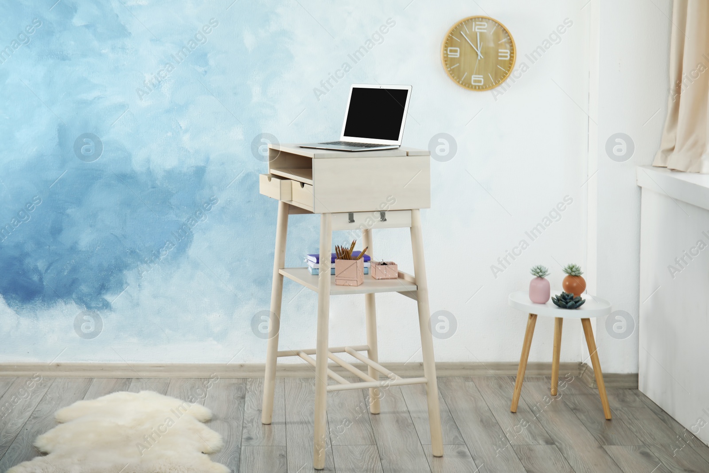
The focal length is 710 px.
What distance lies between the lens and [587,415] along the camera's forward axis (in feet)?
9.09

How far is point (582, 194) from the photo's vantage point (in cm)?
318

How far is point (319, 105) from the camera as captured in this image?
3.07 meters

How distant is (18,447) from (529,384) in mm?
2054

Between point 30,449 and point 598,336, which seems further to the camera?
point 598,336

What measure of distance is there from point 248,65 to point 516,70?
1.16 m

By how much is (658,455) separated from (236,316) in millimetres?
1772

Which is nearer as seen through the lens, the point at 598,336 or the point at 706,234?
the point at 706,234

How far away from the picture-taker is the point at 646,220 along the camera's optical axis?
2973mm

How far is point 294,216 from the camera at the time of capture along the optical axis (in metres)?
3.16

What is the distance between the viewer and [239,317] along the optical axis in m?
3.16

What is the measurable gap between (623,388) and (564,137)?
1.13 metres

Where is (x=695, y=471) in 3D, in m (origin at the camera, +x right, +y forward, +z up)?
(1.09, 2.28, -0.75)

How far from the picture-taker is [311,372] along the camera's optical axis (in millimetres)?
3207

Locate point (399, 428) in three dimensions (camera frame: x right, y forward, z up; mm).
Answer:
(169, 2658, -717)

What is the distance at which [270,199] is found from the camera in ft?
10.2

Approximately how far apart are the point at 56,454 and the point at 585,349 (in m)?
2.23

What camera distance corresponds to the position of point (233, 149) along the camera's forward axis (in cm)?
307

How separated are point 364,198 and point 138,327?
1.41 meters

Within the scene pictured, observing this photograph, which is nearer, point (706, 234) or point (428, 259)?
point (706, 234)

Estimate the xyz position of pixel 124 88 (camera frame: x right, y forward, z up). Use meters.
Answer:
(-0.97, 3.00, 0.62)
